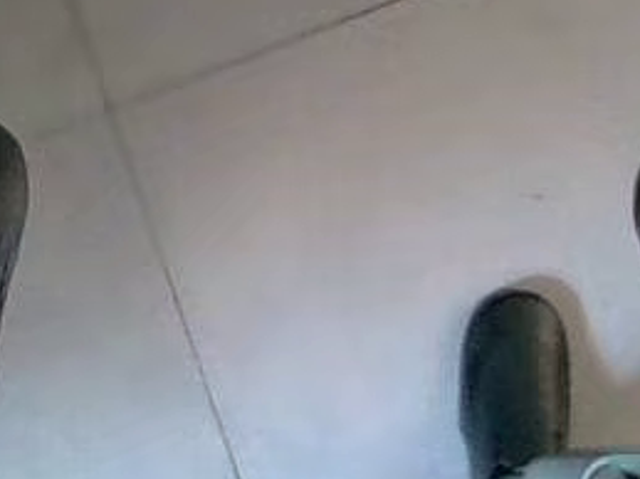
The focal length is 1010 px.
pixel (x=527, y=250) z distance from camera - 665 mm
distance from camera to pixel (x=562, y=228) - 663 mm
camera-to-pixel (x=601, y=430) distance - 674 mm
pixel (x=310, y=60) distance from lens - 659 mm
